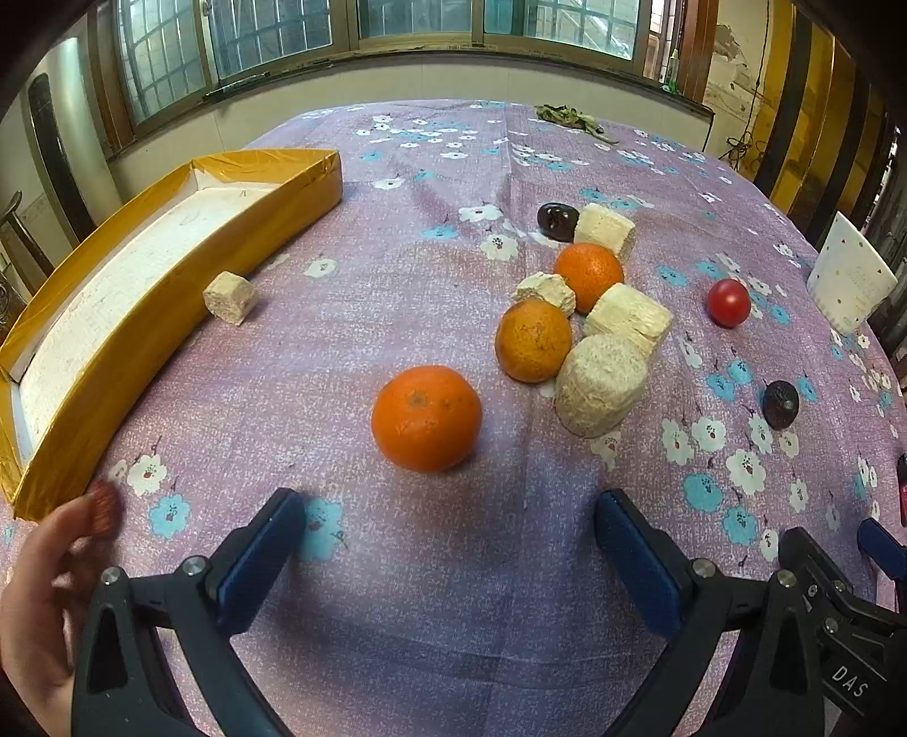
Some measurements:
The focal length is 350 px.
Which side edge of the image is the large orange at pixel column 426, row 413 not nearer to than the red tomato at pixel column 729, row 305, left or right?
right
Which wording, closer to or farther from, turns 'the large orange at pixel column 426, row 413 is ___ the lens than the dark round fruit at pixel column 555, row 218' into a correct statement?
closer to
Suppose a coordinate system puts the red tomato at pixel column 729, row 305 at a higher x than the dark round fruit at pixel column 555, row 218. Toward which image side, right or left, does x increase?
right
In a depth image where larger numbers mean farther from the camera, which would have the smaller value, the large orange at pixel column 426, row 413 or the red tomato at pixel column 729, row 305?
the large orange
